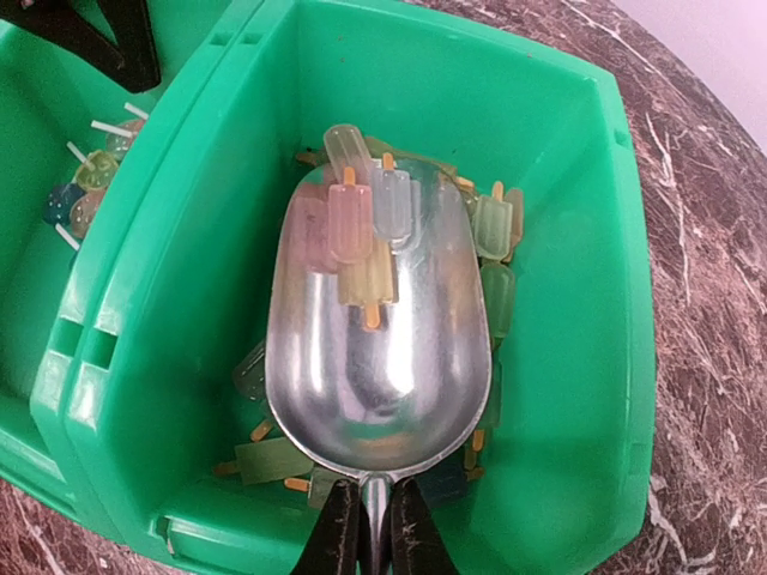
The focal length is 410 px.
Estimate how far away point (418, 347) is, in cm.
10.5
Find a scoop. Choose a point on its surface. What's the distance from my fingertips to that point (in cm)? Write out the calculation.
Where the fingertips would meet: pixel (373, 496), depth ≈ 9.4 cm
Scoop: pixel (379, 401), depth ≈ 9.9 cm
Ahead = object depth − fingertip depth = 9.9 − 9.4 = 0.5 cm
Right of the fingertips ≈ 0.1 cm
Down from the fingertips ≈ -2.4 cm
Straight-line distance = √(ahead² + right² + down²) = √(0.5² + 0.1² + (-2.4)²) = 2.5 cm
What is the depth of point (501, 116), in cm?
13.4
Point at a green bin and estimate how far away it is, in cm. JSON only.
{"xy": [124, 410], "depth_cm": 6.9}
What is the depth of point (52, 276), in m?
0.14
